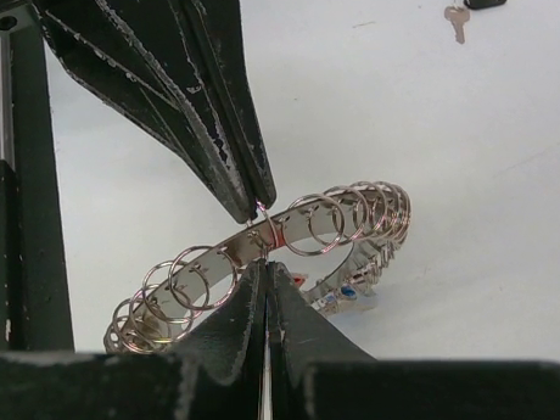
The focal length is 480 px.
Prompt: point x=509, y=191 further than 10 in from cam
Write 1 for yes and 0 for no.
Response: 1

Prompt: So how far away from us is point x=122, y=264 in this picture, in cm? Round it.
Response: That's 35 cm.

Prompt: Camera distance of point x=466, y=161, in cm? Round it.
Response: I'd say 40 cm.

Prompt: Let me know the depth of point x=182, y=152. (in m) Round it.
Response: It's about 0.15 m away.

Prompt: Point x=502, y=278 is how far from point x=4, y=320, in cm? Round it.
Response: It's about 36 cm.

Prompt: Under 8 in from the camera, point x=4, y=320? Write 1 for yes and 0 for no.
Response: 0

